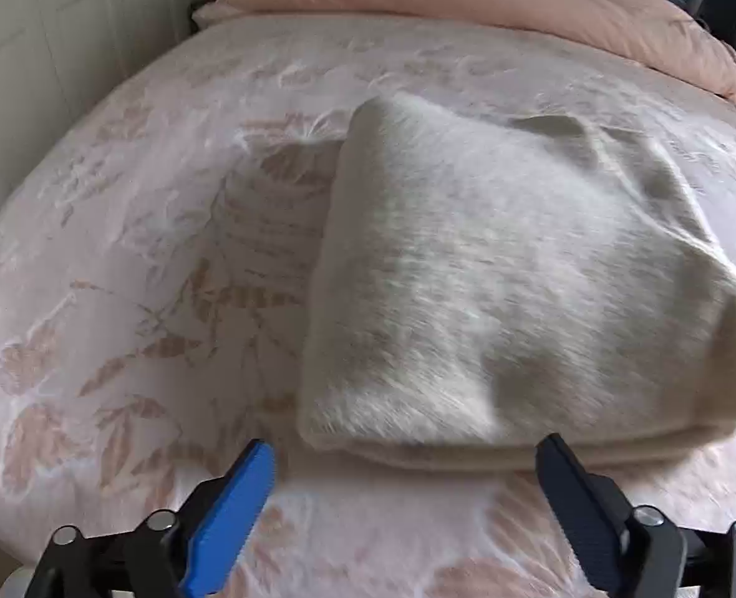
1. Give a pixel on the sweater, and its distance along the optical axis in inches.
(503, 278), 5.5 inches
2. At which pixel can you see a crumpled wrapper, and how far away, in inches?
No crumpled wrapper in this image
